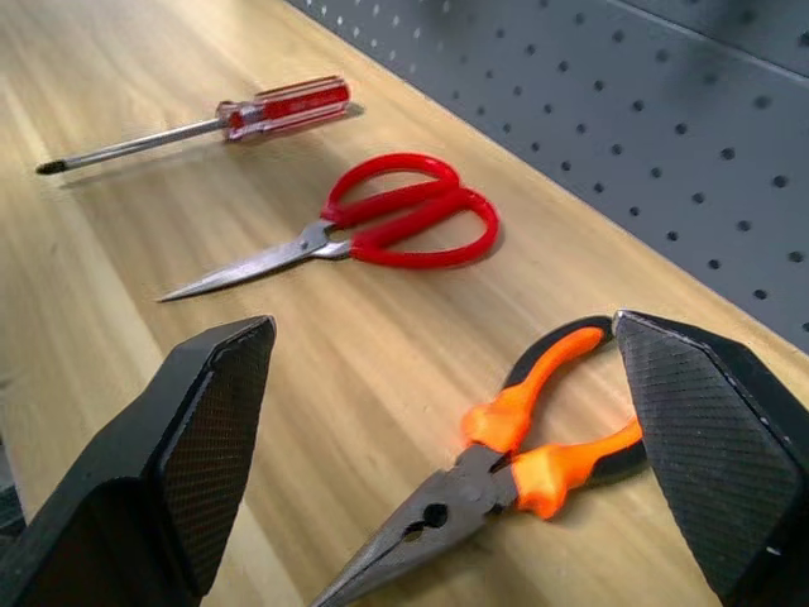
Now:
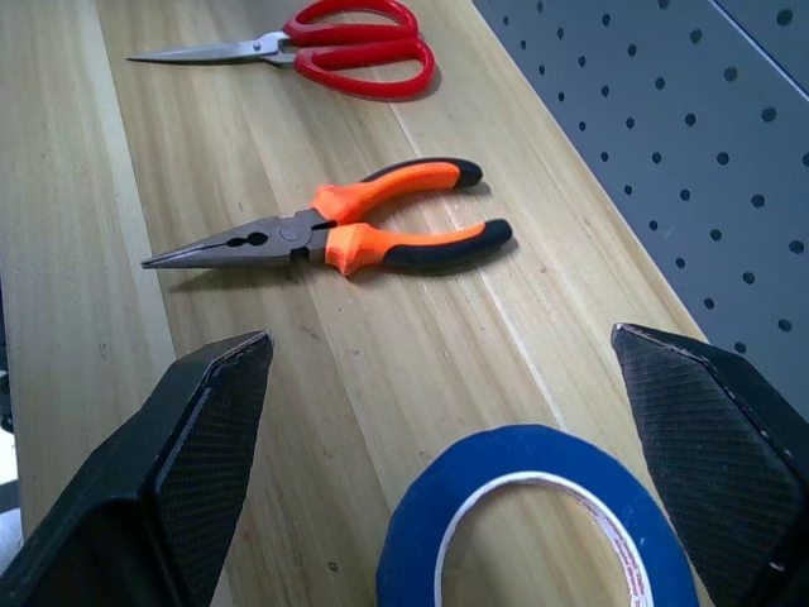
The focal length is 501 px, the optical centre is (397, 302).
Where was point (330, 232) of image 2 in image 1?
[515, 469]
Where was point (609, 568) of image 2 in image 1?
out of view
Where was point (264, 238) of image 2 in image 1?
[444, 510]
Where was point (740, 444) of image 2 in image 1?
on the gripper
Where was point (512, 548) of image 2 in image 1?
out of view
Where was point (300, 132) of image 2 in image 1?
[390, 332]
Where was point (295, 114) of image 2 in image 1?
[374, 312]
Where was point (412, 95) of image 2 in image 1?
[487, 251]
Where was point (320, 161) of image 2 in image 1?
[430, 363]
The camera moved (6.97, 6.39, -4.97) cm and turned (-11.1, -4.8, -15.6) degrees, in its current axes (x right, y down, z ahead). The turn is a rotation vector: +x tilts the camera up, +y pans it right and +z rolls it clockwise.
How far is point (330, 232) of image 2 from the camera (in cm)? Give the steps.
Match in image 1: (515, 469)
Lens distortion: small
With the camera's turn undone = (515, 469) rotated by (11.1, 4.8, 15.6) degrees = (517, 400)
Disparity in x = 517 - 330 = 187 px
Pixels from centre = 517 - 397 = 120 px
Depth = (focal length * move right - pixels from centre * move ahead) / disparity = (501 * 6.97 - 120 * (-4.97)) / 187 = (3491.97 - (-596.4)) / 187 = 4088.37 / 187 = 21.9 cm
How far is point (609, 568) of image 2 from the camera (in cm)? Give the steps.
Match in image 1: out of view, so can't triangulate
Depth ~ 18.8 cm
